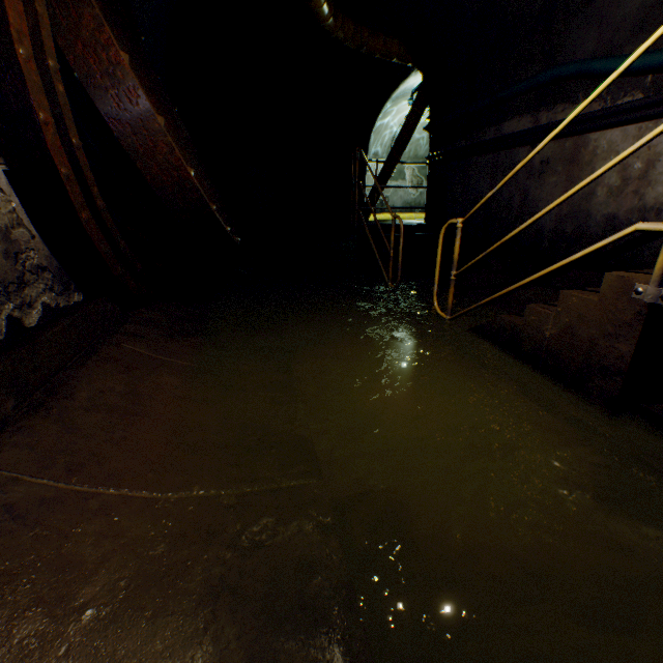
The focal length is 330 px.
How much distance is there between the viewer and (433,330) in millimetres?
3695

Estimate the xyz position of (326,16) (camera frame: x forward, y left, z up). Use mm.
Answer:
(5812, 82, 5531)

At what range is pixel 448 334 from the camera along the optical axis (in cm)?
342

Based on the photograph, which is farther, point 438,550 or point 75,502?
point 438,550

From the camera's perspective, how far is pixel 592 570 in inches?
52.0

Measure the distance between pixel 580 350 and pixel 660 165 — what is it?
2005mm

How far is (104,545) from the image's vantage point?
1.17 meters

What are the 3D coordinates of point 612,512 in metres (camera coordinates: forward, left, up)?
(1.57, -1.33, -0.85)

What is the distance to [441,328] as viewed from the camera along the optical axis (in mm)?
3527

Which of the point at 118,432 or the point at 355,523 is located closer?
the point at 355,523

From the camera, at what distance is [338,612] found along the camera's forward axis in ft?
3.54

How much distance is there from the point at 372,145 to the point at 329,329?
12.4 metres

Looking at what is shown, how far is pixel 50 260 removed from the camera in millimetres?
2066

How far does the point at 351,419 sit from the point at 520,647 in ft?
4.39

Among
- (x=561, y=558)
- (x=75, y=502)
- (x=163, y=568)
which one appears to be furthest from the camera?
(x=561, y=558)

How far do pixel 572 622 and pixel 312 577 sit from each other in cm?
92

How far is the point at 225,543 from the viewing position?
1272 mm

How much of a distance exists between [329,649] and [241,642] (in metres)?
0.26

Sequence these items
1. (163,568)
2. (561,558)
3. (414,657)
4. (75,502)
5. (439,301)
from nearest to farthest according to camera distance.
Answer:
(414,657) < (163,568) < (75,502) < (561,558) < (439,301)

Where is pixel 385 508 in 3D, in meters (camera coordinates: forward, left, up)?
(1.60, -0.26, -0.85)

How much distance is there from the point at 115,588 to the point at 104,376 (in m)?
1.25

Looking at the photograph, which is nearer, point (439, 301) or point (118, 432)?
point (118, 432)

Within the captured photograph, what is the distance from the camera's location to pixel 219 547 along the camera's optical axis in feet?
4.11
